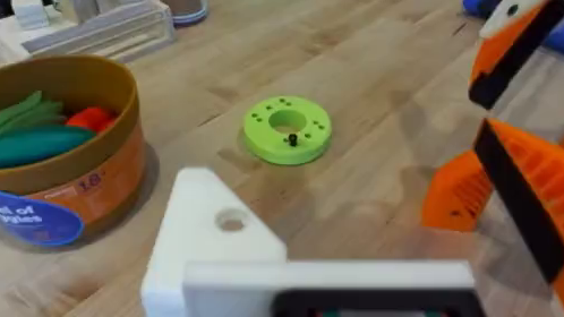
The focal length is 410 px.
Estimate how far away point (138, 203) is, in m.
0.355
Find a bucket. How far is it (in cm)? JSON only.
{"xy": [53, 199], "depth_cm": 27.6}
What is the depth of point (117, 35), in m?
0.520
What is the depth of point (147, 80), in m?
0.496
